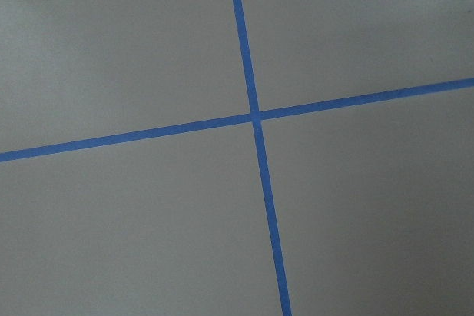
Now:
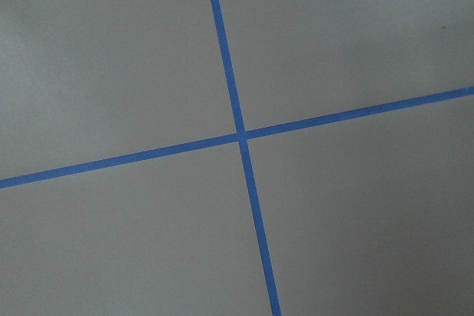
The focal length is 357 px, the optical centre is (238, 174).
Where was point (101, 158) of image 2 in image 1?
[108, 133]
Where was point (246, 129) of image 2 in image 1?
[260, 109]
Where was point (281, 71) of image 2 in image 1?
[299, 51]
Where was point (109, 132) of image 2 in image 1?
[118, 107]
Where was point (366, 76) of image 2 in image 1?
[387, 59]
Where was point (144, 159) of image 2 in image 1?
[154, 137]
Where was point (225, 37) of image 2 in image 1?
[242, 12]
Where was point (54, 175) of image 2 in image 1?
[60, 150]
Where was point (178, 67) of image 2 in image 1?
[192, 42]
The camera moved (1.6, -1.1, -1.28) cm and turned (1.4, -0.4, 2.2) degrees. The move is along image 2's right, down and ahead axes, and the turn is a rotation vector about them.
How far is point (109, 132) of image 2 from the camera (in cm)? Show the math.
Match in image 1: (118, 107)
Lens distortion: small
Without the rotation = (118, 107) rotated by (-1.4, 0.4, -2.2) degrees = (119, 121)
Shift in y = 121 - 132 = -11 px
Pixels from centre = 121 - 174 = -53 px
Depth = (focal length * move down - pixels from centre * move ahead) / shift = (357 * (-1.1) - (-53) * (-1.28)) / (-11) = (-392.7 - 67.84) / (-11) = -460.54 / (-11) = 41.9 cm
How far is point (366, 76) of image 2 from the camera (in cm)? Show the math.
Match in image 1: (387, 59)
Lens distortion: small
Without the rotation = (387, 59) rotated by (-1.4, 0.4, -2.2) degrees = (384, 63)
Shift in x = 384 - 366 = 18 px
Pixels from centre = 384 - 238 = 146 px
Depth = (focal length * move right - pixels from centre * move ahead) / shift = (357 * 1.6 - 146 * (-1.28)) / 18 = (571.2 - (-186.88)) / 18 = 758.08 / 18 = 42.1 cm
